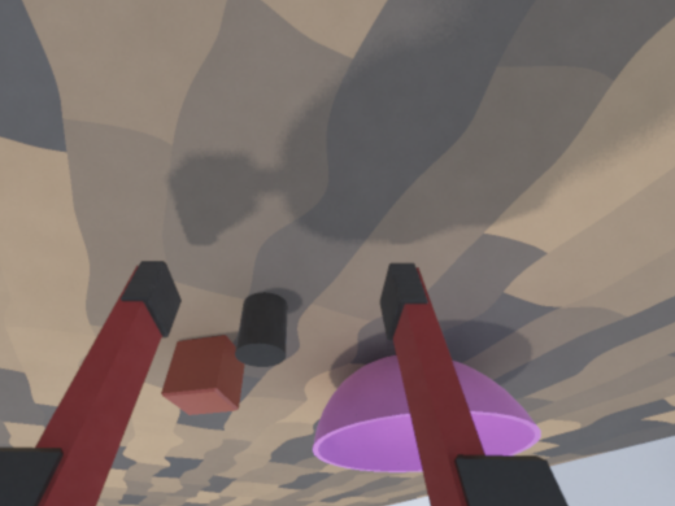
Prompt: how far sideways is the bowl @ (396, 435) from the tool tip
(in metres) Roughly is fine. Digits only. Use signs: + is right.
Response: +0.08

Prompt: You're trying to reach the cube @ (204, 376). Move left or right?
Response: left

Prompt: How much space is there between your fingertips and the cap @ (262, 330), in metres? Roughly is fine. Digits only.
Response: 0.04

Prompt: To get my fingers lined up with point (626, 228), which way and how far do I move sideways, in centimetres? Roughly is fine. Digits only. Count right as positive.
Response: +14

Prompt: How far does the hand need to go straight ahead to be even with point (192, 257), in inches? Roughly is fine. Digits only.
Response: 1

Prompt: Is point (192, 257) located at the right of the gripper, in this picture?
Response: No

